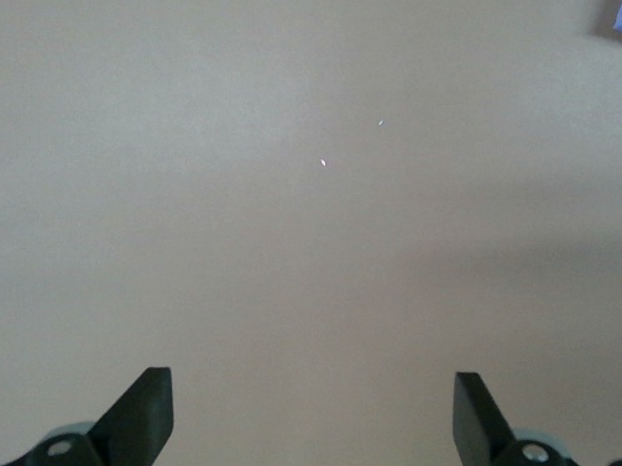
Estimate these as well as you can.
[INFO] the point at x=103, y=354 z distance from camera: 28 inches
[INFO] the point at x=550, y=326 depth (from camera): 25 inches
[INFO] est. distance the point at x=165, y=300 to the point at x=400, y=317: 13 inches
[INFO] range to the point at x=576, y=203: 23 inches
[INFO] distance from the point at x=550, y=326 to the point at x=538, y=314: 1 inch
